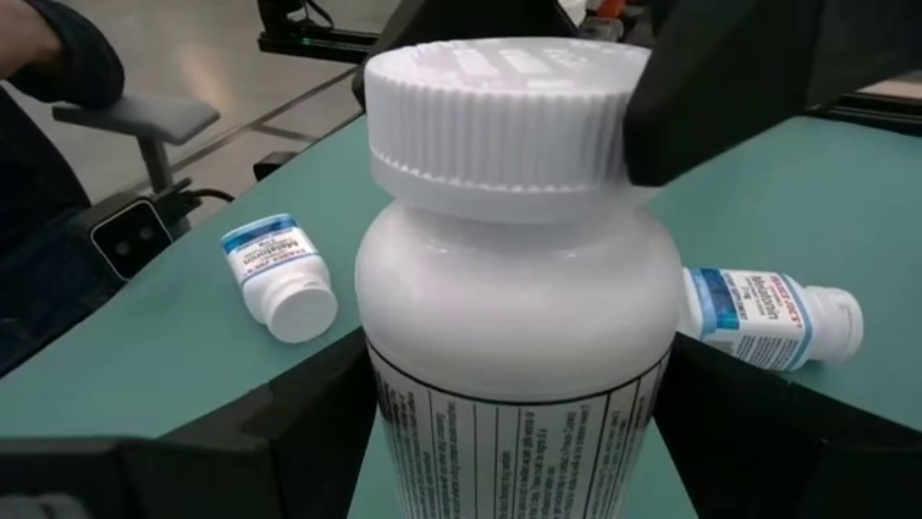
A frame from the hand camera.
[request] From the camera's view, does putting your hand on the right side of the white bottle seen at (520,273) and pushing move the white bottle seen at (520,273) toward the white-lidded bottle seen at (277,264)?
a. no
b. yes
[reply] b. yes
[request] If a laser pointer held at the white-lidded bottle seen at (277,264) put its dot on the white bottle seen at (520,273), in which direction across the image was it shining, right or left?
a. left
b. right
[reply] b. right
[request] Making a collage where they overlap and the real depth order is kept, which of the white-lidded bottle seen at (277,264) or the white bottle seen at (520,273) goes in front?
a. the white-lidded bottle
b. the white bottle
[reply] b. the white bottle
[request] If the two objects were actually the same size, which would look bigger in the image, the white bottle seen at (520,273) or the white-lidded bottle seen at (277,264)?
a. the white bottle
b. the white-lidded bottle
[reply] a. the white bottle
